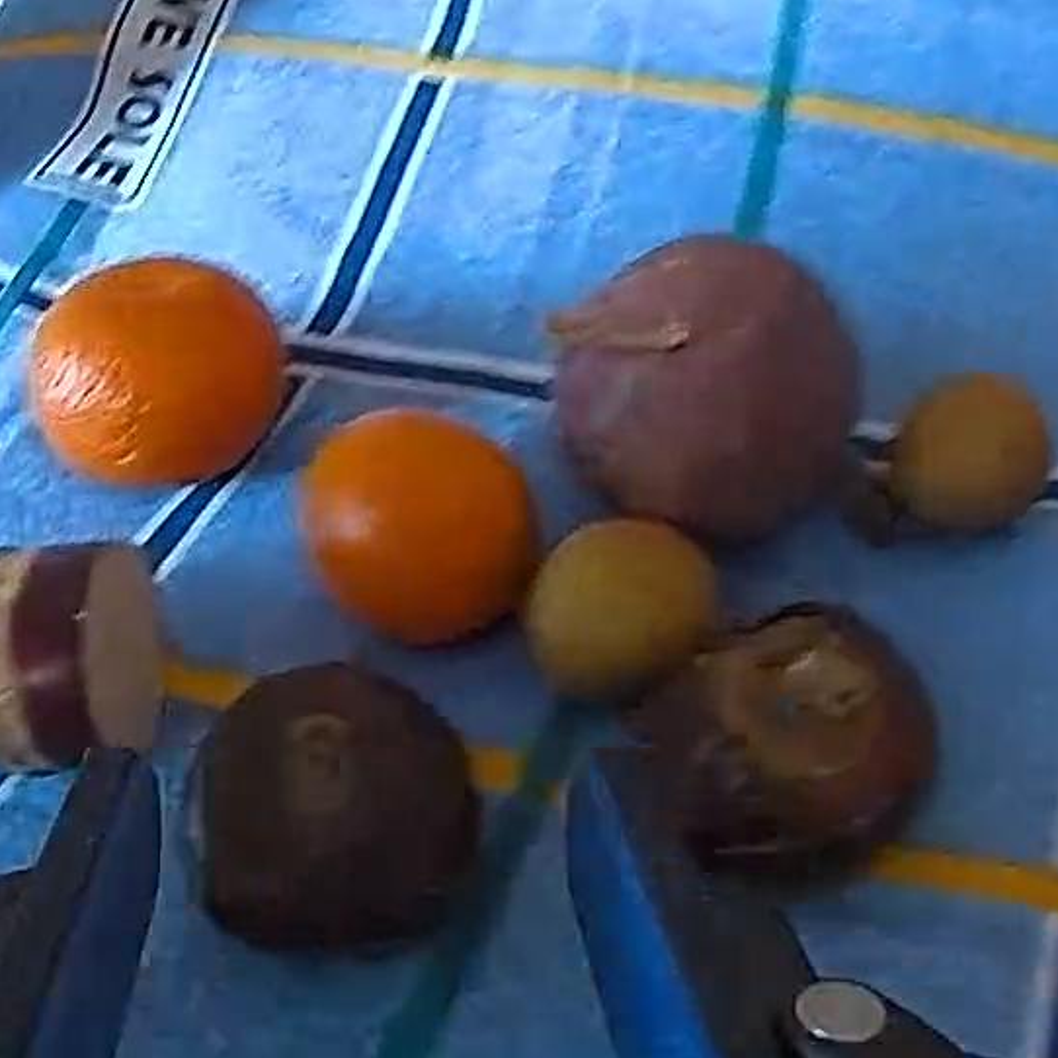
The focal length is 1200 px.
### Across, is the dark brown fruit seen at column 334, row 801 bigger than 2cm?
Yes.

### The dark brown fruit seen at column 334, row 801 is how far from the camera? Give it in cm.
13.8cm.

